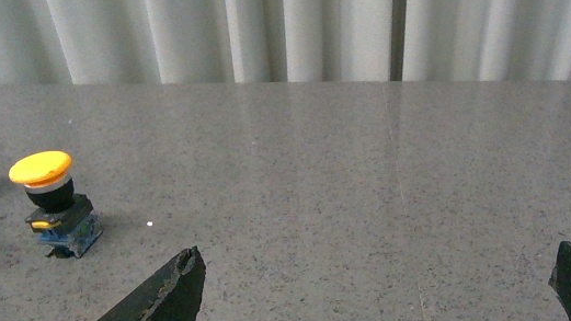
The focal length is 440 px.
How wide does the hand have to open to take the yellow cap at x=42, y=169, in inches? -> 1.5 in
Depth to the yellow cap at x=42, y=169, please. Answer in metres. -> 0.300 m
